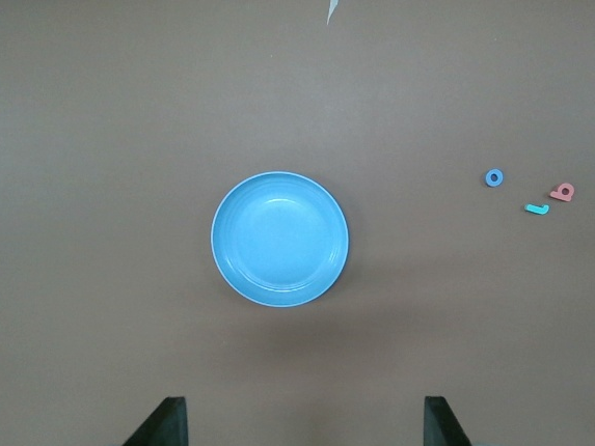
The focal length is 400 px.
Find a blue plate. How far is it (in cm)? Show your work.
Location: (279, 228)
Edge pixels: (211, 239), (348, 239)
Apparent size = 348 - 211 = 137 px
True size ≈ 19.8 cm
Distance from the camera = focal length × true size / apparent size = 400 × 19.8 / 137 = 57.8 cm
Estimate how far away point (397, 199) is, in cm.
59.3
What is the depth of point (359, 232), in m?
0.601
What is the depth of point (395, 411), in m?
0.654
